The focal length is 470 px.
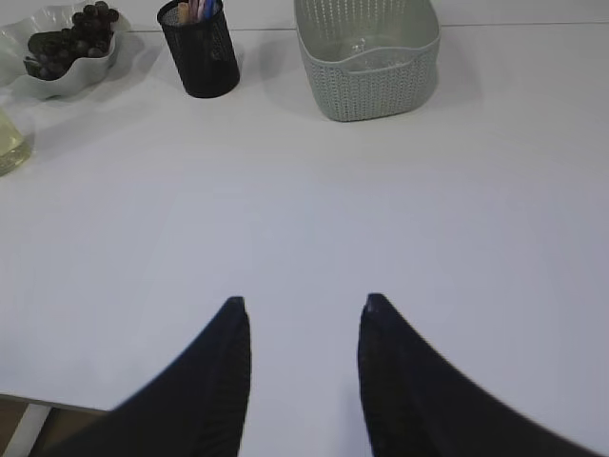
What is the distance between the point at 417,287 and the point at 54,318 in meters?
0.33

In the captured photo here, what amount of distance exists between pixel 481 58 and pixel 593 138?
0.18 m

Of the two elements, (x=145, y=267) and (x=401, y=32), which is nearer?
(x=145, y=267)

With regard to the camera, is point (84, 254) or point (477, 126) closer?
point (84, 254)

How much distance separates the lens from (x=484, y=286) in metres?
0.40

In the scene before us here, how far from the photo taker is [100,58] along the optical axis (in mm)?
639

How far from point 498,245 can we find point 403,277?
0.09 m

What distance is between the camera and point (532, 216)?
1.446 feet

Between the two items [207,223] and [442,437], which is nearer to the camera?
[442,437]

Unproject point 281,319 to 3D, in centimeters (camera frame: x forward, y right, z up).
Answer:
(40.4, -2.2, -9.4)

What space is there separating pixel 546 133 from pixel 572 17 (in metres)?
0.24

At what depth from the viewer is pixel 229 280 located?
43.6 centimetres

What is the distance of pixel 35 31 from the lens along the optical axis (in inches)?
28.96

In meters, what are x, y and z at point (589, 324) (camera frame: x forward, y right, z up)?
(0.370, 0.222, -0.089)

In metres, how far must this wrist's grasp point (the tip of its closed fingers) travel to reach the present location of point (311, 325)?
0.29

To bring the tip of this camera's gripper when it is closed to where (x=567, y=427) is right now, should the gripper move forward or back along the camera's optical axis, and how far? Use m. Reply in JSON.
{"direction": "forward", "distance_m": 0.205}

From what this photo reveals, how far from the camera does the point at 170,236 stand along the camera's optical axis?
478 millimetres

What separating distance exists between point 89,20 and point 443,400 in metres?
0.71

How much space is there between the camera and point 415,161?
505 millimetres

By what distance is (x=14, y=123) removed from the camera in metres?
0.64

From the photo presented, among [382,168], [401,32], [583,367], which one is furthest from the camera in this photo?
[401,32]

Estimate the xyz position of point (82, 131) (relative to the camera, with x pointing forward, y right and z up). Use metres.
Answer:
(0.610, -0.291, 0.102)

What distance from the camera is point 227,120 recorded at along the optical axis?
1.933ft

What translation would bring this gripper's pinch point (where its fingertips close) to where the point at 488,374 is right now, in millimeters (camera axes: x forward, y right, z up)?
(233, 138, -98)

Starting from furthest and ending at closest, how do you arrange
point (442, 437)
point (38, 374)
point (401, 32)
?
point (401, 32)
point (38, 374)
point (442, 437)

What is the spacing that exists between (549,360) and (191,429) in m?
0.36

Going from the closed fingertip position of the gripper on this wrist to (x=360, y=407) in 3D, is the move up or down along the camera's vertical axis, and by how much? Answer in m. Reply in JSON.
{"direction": "down", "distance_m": 0.122}
